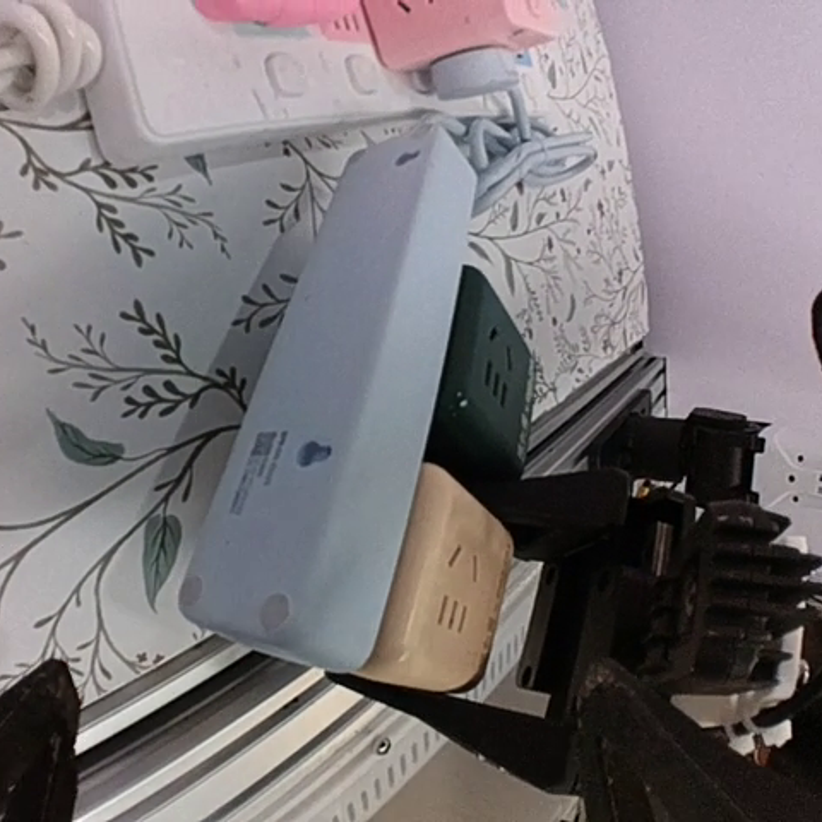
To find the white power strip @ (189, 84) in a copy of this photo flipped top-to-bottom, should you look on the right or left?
Left
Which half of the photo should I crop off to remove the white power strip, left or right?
Left
